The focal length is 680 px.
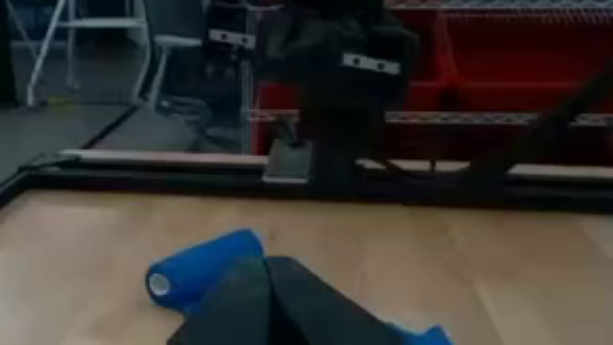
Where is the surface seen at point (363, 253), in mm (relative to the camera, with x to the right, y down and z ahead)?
(49, 74, 634)

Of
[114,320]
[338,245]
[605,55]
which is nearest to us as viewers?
[114,320]

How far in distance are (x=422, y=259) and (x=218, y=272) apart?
0.20 m

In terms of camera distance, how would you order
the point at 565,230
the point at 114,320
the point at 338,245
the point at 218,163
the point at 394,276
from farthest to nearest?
the point at 218,163 > the point at 565,230 > the point at 338,245 > the point at 394,276 > the point at 114,320

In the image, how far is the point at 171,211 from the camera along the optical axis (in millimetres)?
726

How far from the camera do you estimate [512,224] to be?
0.72 meters

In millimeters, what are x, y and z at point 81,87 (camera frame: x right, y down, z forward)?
(-1677, -635, 4891)

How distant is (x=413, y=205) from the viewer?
76.8cm

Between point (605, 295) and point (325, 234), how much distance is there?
0.790 feet

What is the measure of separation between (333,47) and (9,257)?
1.130ft

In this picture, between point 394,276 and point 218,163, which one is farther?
point 218,163

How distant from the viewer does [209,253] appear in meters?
0.54

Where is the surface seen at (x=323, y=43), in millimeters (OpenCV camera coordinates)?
(12, -105, 562)

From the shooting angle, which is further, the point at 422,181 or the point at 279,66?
the point at 422,181

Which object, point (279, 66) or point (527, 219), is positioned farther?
point (527, 219)

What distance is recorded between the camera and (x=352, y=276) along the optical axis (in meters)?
0.59

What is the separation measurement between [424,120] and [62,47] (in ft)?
12.29

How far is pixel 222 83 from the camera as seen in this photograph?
128.91 inches

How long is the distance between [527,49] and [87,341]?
1.98m

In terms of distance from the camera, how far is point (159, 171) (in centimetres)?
82.3

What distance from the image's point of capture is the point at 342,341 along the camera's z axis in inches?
2.97

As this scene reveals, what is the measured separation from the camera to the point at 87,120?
4299mm
